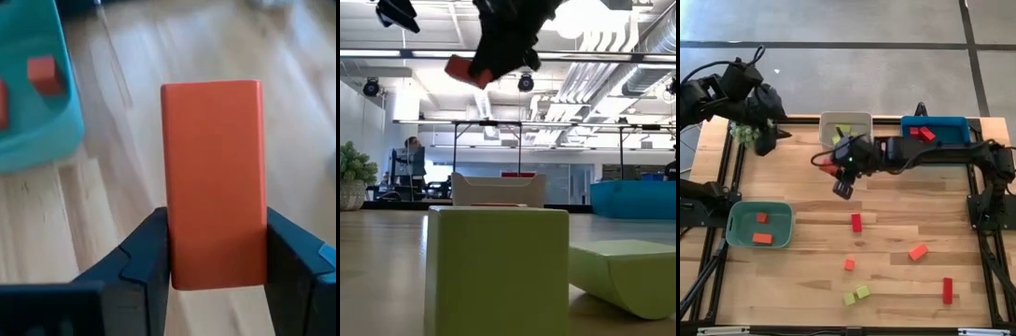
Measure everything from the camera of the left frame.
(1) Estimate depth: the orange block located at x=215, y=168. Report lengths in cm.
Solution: approx. 8.6 cm
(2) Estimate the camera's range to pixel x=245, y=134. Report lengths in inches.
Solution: approx. 3.3 in
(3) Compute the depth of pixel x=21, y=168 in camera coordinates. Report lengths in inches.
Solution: approx. 13.0 in
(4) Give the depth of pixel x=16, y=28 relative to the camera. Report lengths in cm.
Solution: approx. 38.6 cm
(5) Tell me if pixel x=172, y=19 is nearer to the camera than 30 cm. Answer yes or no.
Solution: no
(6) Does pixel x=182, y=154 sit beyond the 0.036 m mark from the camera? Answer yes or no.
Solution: yes
